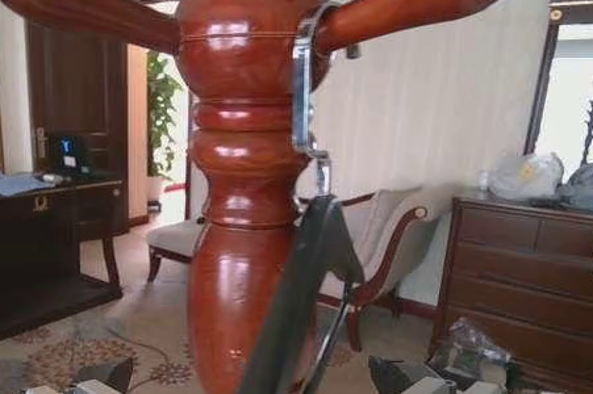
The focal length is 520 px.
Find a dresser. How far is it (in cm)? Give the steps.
Location: (518, 267)
Opposite edges: (535, 384), (563, 210)
Apparent size = √((563 - 535)² + (384 - 210)²) = 176 px
Actual size ≈ 89.6 cm
Distance from the camera = focal length · actual size / apparent size = 520 · 89.6 / 176 = 264.7 cm
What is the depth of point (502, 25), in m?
2.783
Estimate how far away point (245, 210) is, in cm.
29.0
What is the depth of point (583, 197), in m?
2.419
